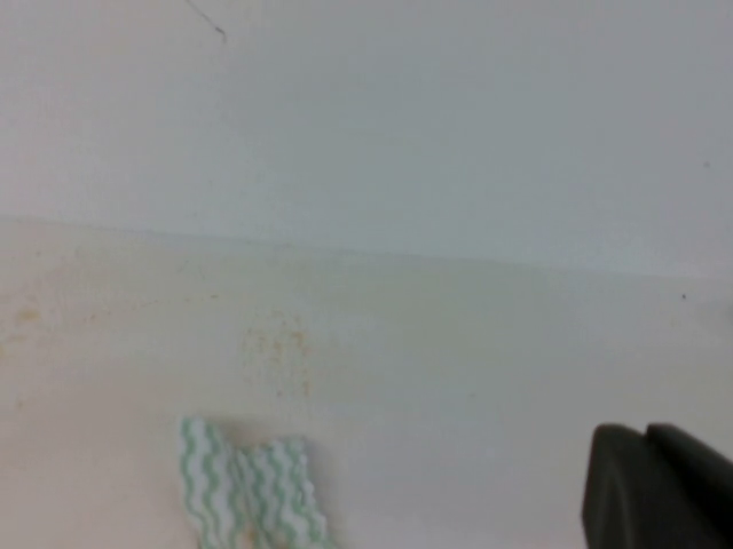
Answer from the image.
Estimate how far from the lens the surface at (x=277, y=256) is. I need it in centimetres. That's 64.2 cm.
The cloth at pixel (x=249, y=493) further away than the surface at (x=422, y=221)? no
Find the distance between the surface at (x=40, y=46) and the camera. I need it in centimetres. 55.2 cm, roughly.
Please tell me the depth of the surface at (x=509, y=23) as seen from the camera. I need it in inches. Estimated at 20.2 in.
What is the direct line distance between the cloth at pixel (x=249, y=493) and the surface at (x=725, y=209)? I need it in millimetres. ~464 mm
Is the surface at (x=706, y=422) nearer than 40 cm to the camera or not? no
